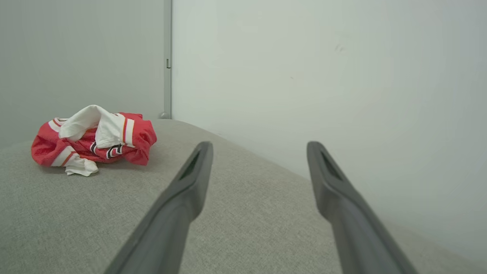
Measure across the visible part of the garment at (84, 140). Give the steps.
Actual span ≈ 19.7 cm
Edges: (30, 151), (153, 128)
Span in pixels = √((153 − 30)² + (151 − 128)²) = 125 px
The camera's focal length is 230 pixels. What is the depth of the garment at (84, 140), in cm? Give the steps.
Depth = focal length × actual span / span in pixels = 230 × 19.7 / 125 = 36.2 cm
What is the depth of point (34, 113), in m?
0.690
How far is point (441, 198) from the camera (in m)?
0.470
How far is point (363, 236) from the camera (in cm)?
6.4
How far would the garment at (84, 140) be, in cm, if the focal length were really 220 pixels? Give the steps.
Depth = focal length × actual span / span in pixels = 220 × 19.7 / 125 = 34.7 cm
